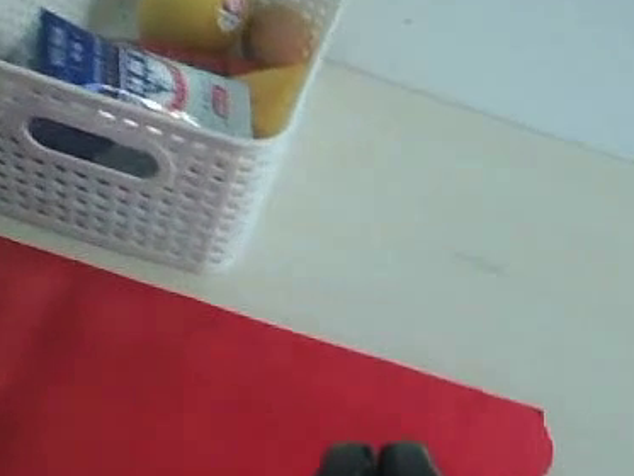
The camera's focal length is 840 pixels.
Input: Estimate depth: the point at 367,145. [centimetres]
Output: 48.4 centimetres or so.
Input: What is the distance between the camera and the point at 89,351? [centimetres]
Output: 32.8 centimetres or so.
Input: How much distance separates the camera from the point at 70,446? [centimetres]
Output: 30.2 centimetres or so.
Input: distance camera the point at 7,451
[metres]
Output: Around 0.299 metres.
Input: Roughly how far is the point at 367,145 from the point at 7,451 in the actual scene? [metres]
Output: About 0.264 metres.
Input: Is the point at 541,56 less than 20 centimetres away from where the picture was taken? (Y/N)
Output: N.
